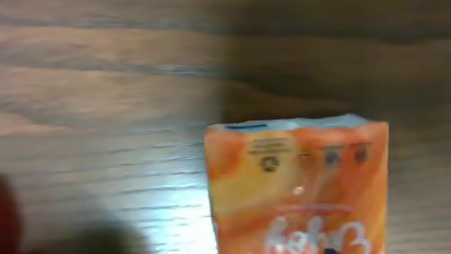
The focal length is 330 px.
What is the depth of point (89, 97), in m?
0.115
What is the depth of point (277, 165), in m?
0.094
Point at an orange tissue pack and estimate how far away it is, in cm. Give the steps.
Location: (296, 168)
Opposite edges: (216, 237), (384, 225)
Size in pixels = √((384 − 216)² + (237 − 225)²) = 168 px
Actual size ≈ 5.1 cm
Depth = focal length × actual size / size in pixels = 330 × 5.1 / 168 = 10.0 cm
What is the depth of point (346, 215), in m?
0.097
